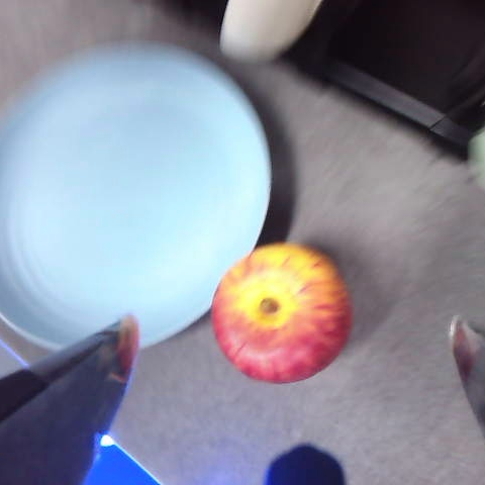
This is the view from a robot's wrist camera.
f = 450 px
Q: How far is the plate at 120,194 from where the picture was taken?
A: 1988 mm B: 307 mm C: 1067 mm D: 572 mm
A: B: 307 mm
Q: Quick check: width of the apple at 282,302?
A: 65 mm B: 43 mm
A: A: 65 mm
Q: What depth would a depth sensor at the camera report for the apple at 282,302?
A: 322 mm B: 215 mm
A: B: 215 mm
